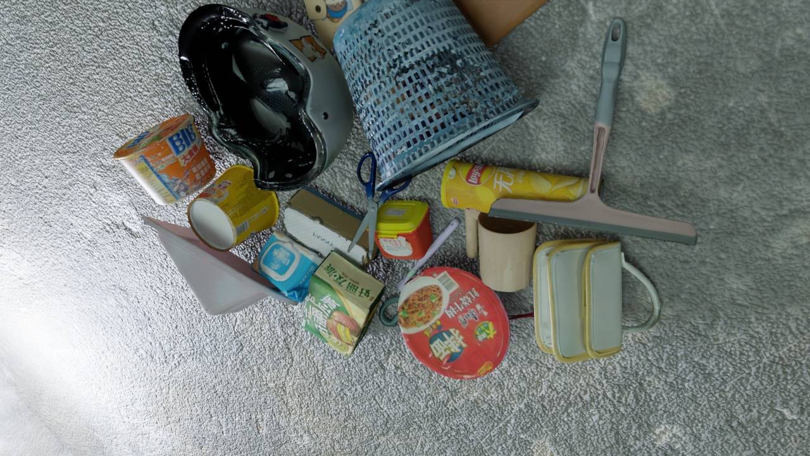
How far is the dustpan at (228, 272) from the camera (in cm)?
108.8
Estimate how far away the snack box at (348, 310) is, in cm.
103.9
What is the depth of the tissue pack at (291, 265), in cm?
103.8
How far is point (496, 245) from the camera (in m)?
0.82
